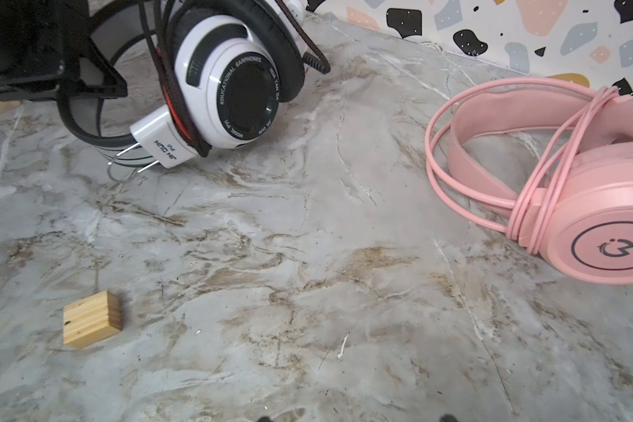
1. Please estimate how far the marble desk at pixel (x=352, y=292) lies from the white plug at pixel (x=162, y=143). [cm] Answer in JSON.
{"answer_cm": 19.4}
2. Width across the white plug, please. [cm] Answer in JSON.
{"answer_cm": 2.8}
